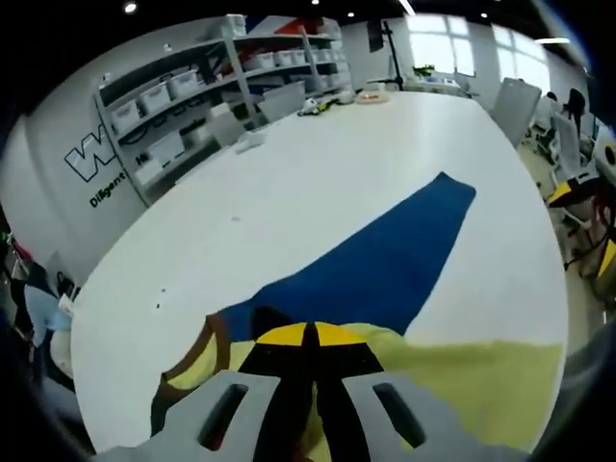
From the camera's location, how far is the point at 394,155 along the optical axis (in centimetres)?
43.4

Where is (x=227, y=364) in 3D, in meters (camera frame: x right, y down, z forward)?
(-0.093, 0.147, 0.176)

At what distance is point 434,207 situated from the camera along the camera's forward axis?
278 millimetres

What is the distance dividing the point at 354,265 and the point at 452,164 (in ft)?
1.12

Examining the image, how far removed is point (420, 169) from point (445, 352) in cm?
34.4

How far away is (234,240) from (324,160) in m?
0.29

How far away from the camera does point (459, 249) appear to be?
0.704 ft

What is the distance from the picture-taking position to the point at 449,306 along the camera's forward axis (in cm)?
17.1

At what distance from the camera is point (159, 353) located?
195 mm

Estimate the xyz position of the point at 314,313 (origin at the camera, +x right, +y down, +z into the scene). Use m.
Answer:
(0.002, 0.088, 0.205)

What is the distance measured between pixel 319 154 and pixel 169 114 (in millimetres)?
2377

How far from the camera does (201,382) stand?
6.24 inches

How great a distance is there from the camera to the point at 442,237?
23.5 cm

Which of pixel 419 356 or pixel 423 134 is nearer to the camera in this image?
pixel 419 356

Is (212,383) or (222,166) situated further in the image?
(222,166)

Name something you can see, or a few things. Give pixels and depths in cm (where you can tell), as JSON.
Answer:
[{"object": "garment", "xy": [462, 380]}, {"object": "brown-trimmed neckline", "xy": [197, 351], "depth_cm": 19.1}, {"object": "white table", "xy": [318, 163], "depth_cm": 48.5}]

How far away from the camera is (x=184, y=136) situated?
1889 millimetres

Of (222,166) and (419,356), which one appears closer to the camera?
(419,356)
